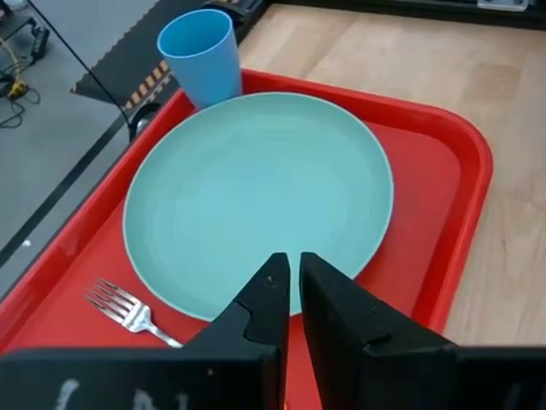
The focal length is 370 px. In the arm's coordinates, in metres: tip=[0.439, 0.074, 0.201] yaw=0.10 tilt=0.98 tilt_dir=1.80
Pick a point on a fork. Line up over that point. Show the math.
Fork: at (131, 313)
Where the gripper would land: (324, 389)
Gap right in the image ≈ -0.164 m
Gap up in the image ≈ 0.066 m
Image right, in the arm's axes = (cos(yaw), sin(yaw)) = (cos(0.10), sin(0.10)) = (0.995, 0.100)
Image up, in the arm's axes = (-sin(yaw), cos(yaw)) = (-0.100, 0.995)
Move = gap right × image right + gap up × image up = -0.164 × (0.995, 0.100) + 0.066 × (-0.100, 0.995) = (-0.170, 0.049) m
New position = tip + move = (0.439, 0.074) + (-0.170, 0.049) = (0.269, 0.123) m
Length of the move = √((-0.170)² + 0.049²) = 0.177 m
Lined up already (within 0.02 m)? 0.177 ≥ 0.02, so no
